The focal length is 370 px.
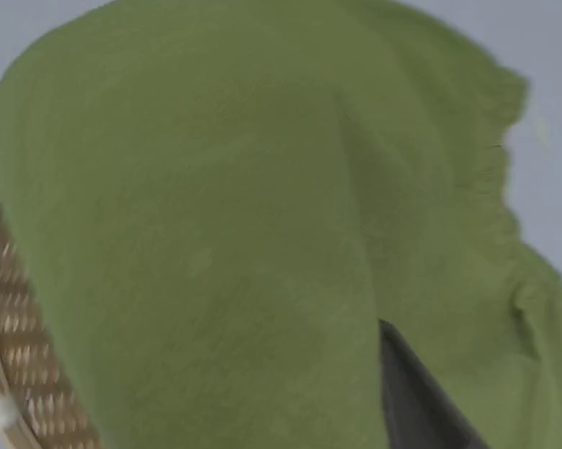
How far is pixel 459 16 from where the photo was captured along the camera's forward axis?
1.168 feet

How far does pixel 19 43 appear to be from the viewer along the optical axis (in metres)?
0.222

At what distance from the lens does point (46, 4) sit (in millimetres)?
229

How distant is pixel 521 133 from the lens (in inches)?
14.07

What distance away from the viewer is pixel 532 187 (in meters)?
0.350

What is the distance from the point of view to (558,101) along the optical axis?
39.4cm
